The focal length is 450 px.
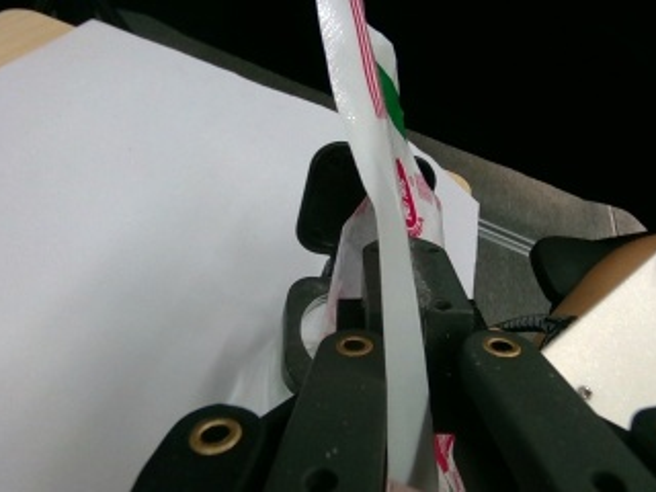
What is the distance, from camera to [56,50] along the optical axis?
1.612ft

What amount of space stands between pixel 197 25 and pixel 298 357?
141.4cm

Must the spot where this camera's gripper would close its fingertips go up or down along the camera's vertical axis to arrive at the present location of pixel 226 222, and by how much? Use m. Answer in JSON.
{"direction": "up", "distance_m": 0.028}

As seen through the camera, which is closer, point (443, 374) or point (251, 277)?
point (443, 374)

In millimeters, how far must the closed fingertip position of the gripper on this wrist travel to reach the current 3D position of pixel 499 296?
1235

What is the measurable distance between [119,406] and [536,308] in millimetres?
1210

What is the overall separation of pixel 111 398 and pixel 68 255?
12.0 cm

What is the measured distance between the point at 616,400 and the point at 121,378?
0.279 meters

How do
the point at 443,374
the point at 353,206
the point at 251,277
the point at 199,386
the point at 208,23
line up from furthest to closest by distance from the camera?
the point at 208,23, the point at 251,277, the point at 199,386, the point at 353,206, the point at 443,374

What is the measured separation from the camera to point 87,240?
0.355 metres

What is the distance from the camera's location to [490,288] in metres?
1.261

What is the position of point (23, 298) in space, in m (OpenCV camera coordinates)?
(-0.206, 0.036, 0.316)

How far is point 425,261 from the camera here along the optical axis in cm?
10.5

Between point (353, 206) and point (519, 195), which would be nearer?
point (353, 206)

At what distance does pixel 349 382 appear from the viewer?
6.4 cm

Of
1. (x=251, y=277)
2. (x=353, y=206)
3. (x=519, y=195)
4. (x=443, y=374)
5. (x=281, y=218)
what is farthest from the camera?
(x=519, y=195)

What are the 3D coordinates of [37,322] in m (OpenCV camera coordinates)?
(-0.191, 0.051, 0.307)

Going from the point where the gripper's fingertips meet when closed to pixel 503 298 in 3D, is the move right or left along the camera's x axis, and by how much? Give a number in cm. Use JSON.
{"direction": "right", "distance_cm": 48.7}

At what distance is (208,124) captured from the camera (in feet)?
1.552

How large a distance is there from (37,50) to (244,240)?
0.320m

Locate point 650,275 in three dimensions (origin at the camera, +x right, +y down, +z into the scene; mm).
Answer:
(108, 10, 140)

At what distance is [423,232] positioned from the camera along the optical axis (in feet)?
0.425

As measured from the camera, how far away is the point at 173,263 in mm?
358

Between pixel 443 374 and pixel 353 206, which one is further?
pixel 353 206

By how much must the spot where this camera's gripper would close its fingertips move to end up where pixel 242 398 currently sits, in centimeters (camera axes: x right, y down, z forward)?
(-7.5, 9.5, 19.1)

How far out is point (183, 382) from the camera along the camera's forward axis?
0.993 feet
